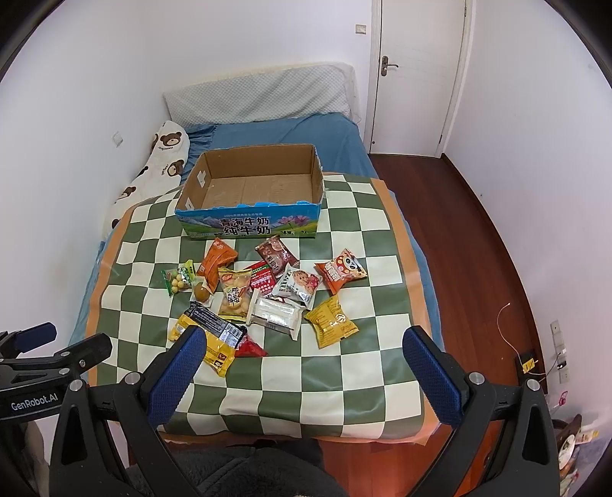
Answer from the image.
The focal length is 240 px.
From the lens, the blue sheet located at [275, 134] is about 4.9 ft away.
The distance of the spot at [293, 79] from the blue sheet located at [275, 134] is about 1.6 ft.
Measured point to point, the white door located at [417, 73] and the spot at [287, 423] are 7.5 ft apart.
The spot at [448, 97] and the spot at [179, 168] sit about 7.5 ft from each other.
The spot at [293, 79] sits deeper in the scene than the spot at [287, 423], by 3.4 ft.
